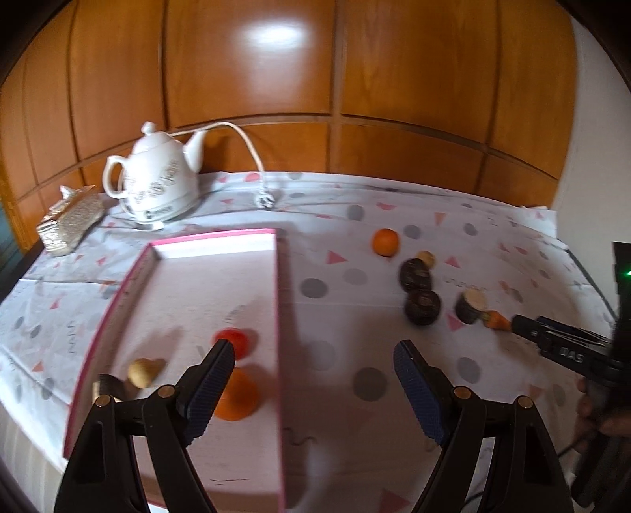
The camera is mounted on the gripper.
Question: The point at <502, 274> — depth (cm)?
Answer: 30.6 cm.

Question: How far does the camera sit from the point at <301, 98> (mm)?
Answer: The depth is 401 mm.

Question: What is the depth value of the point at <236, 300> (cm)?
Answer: 24.7 cm, roughly.

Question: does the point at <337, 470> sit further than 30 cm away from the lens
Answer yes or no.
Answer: No.

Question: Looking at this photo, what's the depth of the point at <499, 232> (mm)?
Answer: Around 385 mm.

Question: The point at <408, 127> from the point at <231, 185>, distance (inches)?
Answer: Just about 16.2 in.

